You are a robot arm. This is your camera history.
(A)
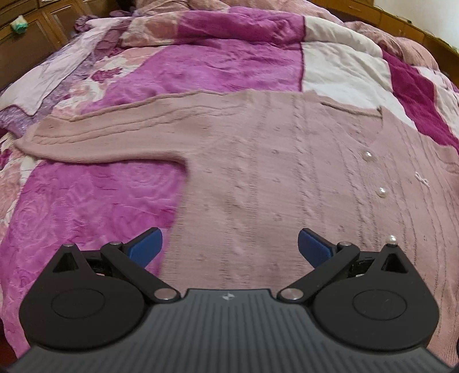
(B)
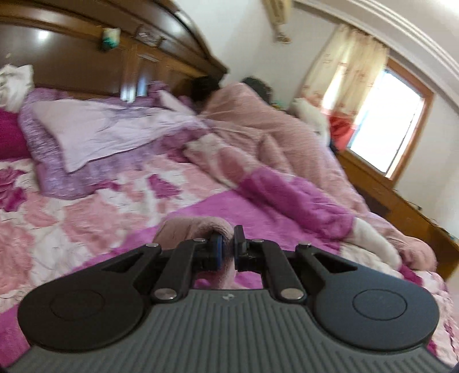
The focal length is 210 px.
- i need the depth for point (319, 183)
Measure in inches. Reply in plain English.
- It's 40.3 inches away.
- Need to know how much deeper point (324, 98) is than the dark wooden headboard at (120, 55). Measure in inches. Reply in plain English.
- Approximately 60.7 inches.
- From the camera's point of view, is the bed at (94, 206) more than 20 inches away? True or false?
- False
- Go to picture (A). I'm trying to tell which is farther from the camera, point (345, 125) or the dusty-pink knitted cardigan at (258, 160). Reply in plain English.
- Point (345, 125), by depth.
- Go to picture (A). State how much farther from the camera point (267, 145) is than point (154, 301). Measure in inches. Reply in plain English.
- 8.6 inches.
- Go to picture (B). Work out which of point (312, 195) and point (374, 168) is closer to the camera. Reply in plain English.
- Point (312, 195) sits closer.
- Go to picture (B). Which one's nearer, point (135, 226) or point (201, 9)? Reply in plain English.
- Point (135, 226), it seems.
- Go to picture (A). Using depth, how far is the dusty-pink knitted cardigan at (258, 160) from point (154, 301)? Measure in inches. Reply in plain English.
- I'd say 8.6 inches.
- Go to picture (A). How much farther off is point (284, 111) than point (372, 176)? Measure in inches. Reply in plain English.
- Close to 3.3 inches.
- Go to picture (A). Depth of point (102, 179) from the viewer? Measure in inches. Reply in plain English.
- It's roughly 9.4 inches from the lens.
